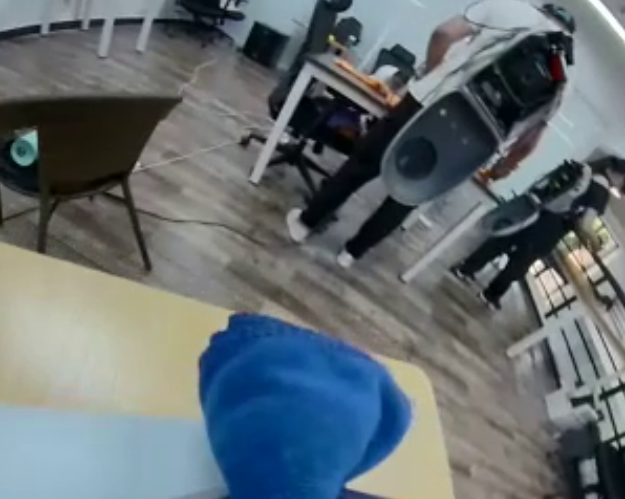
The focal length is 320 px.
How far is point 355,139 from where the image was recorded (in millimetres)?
1973

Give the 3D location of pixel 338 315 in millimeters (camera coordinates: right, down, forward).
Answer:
(132, 323, 1534)

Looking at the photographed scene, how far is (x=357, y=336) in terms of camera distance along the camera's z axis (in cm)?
149.9

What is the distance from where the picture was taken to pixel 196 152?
1.935 metres

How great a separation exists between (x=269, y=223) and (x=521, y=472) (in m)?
2.151

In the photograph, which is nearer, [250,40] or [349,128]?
[349,128]

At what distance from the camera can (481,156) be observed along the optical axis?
1.250m

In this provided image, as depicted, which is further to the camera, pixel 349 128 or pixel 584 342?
pixel 584 342

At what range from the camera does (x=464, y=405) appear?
1559mm

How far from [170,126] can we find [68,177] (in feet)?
4.994

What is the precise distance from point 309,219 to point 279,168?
72.2 centimetres

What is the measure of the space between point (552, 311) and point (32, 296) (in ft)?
14.882

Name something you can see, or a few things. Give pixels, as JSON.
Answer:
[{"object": "bunched blue cloth", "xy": [296, 418]}]

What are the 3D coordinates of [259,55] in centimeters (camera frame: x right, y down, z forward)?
(-72.0, -283.0, 439.4)

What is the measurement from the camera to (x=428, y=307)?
2055mm

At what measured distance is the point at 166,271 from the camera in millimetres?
1213

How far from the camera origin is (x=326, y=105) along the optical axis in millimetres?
1879

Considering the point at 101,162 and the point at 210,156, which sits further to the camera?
the point at 210,156
